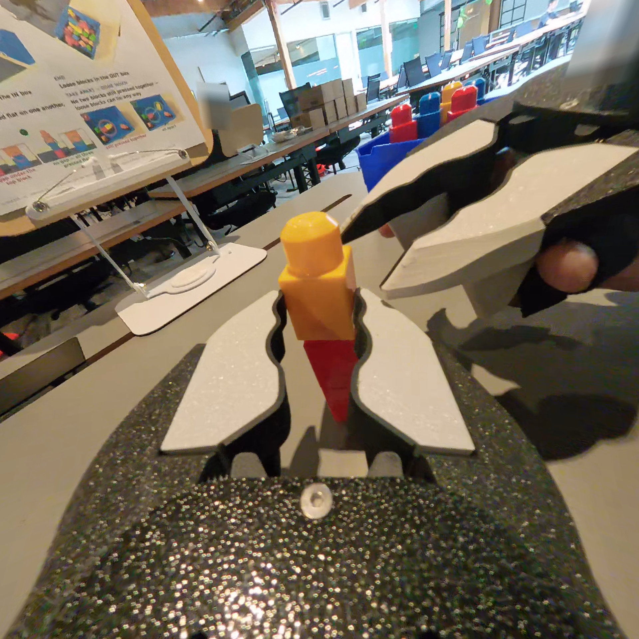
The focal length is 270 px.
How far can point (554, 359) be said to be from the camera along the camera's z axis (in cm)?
18.3

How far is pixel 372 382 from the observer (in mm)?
80

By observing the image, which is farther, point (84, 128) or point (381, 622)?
point (84, 128)

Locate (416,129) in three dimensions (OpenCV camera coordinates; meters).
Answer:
(0.129, -0.254, 0.358)

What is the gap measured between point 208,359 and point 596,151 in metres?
0.151

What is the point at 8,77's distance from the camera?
299 millimetres

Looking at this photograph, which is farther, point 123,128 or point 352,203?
point 352,203

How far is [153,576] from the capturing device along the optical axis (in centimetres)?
4.1

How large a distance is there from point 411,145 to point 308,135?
2140 millimetres

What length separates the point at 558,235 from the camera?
0.299ft

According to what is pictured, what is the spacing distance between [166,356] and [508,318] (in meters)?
0.339

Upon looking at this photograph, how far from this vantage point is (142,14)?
36.8 cm

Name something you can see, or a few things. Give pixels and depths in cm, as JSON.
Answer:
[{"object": "table", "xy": [69, 467], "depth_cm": 21.9}, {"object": "white-based stand", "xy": [193, 287], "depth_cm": 40.7}, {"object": "blue bin", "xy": [380, 155], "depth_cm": 36.8}, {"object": "orange block", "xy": [316, 263], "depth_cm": 11.5}, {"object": "instruction board", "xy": [86, 104], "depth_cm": 34.1}, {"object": "red block", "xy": [331, 373], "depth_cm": 15.3}]

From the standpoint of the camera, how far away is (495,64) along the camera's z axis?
3902mm

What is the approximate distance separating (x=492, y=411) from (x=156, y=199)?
90.57 inches

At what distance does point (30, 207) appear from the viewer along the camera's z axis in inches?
12.30

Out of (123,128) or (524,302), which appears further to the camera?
(123,128)

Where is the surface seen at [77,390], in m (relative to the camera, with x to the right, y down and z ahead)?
(-0.266, 0.078, 0.295)
